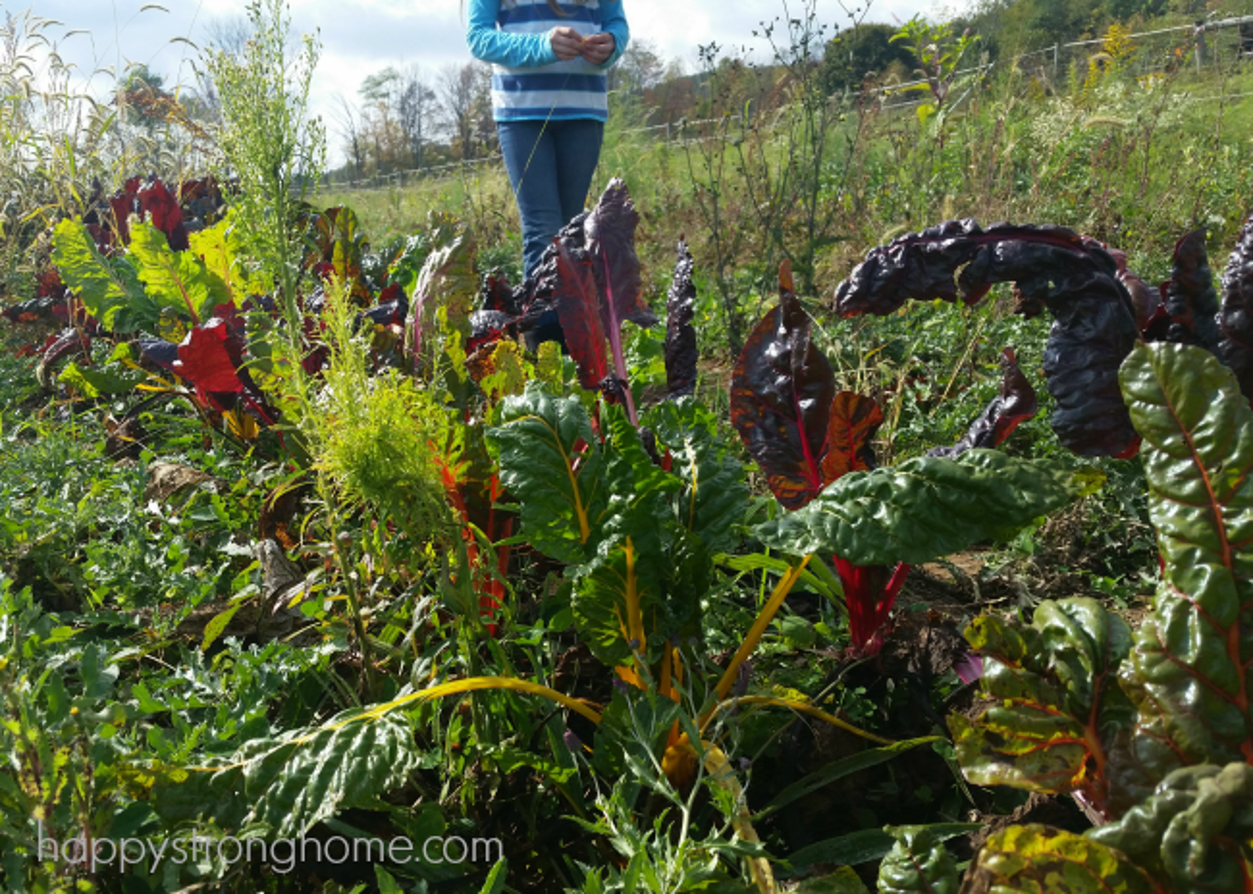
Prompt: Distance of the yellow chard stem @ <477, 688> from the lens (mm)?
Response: 849

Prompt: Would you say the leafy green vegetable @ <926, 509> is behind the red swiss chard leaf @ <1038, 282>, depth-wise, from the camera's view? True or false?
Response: False

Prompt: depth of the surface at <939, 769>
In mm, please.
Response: 917

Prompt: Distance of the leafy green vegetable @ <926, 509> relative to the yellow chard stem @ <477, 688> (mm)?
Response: 349

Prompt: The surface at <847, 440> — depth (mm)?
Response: 993

